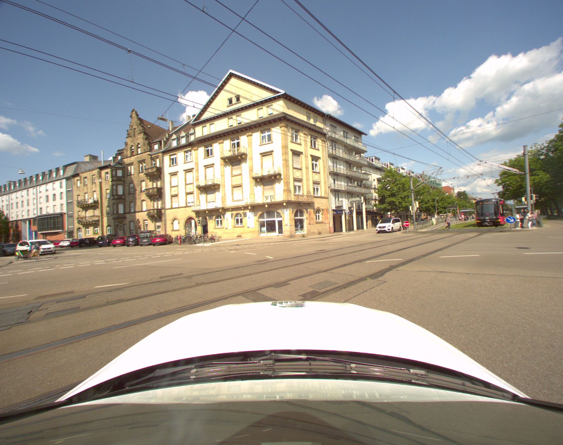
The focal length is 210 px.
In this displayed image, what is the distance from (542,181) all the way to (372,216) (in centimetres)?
3523

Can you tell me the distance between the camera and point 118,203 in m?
40.4

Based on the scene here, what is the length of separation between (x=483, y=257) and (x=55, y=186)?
7844 centimetres

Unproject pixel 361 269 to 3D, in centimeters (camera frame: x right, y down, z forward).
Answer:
(235, 147, 648)

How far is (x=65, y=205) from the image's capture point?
49.9 metres

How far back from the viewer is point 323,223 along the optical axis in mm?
31692

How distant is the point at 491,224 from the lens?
24.5 m

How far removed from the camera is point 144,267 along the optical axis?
31.8 ft

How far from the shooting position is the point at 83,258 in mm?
17538

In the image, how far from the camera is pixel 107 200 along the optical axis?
42.9 metres

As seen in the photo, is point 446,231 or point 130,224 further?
point 130,224

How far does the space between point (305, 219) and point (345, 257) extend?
20.7m

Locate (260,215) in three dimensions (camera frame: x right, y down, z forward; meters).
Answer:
(-3.41, -0.77, 29.09)

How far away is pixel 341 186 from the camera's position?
115ft

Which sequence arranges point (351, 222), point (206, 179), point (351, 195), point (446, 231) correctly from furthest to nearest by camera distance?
point (351, 222) > point (351, 195) > point (206, 179) > point (446, 231)

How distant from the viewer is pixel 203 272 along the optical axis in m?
7.63

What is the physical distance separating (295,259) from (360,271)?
11.2 ft

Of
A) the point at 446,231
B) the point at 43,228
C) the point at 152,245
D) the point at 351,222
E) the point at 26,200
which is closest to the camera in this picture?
the point at 446,231

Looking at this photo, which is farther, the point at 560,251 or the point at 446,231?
the point at 446,231

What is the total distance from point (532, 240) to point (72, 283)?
20.3m

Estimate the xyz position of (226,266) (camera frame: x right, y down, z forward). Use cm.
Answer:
(-234, 179, 838)

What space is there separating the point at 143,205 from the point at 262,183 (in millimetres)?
25306

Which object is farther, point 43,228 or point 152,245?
point 43,228
